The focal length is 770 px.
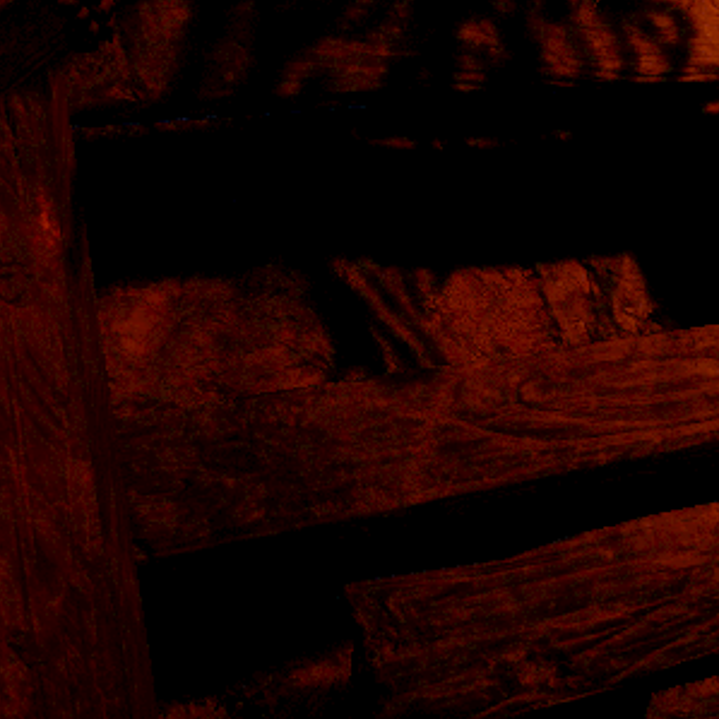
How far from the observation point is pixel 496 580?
1196 mm

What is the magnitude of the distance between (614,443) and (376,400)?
1.32 ft

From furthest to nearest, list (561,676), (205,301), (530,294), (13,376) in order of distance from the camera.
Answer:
(530,294)
(205,301)
(561,676)
(13,376)

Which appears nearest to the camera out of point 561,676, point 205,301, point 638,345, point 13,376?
point 13,376

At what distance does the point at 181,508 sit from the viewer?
3.83ft

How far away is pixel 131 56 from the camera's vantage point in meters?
1.27

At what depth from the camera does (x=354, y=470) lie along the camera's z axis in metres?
1.19

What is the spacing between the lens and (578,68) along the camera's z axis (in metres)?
1.34

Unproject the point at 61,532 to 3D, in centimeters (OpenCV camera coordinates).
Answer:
(-34, 20, 97)

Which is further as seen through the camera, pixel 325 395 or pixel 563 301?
pixel 563 301

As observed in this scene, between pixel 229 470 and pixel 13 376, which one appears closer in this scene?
pixel 13 376

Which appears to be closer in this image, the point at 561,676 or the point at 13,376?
the point at 13,376

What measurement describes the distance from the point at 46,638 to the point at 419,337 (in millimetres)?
934

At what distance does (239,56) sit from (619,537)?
99cm

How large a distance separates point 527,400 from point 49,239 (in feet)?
2.33

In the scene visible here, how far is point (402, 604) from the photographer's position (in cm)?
118

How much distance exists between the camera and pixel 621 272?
1.78 meters

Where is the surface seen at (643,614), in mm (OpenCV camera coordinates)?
(471, 423, 1201)

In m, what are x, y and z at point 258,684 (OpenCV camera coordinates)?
(-0.17, 0.60, 1.45)

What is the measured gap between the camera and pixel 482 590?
1191mm

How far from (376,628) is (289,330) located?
0.65 meters

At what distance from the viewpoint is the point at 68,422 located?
3.27 feet

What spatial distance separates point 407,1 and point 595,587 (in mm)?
1035
